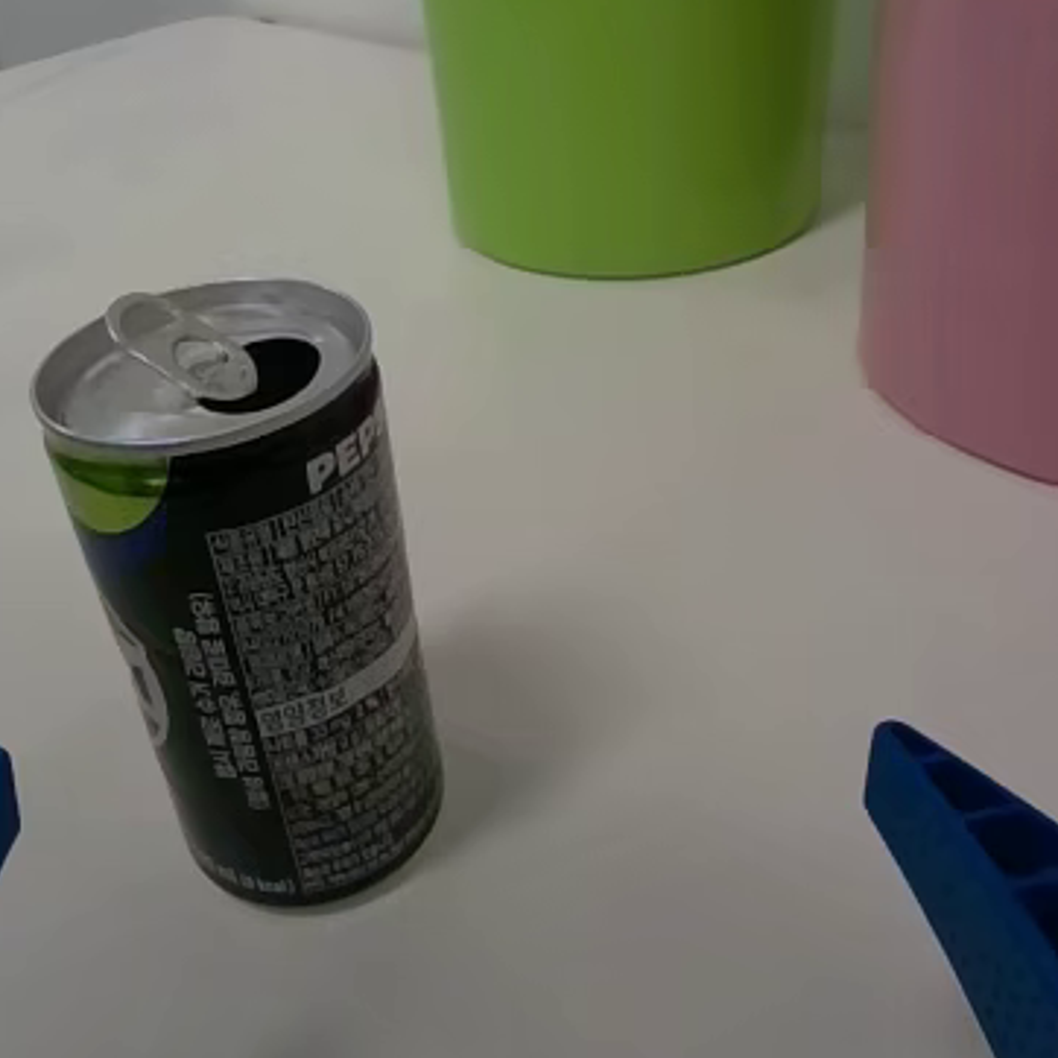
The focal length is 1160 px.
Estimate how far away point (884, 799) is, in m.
0.143
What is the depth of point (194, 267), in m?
0.477
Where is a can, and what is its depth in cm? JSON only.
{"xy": [264, 588], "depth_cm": 16.9}
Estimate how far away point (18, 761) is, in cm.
25.0
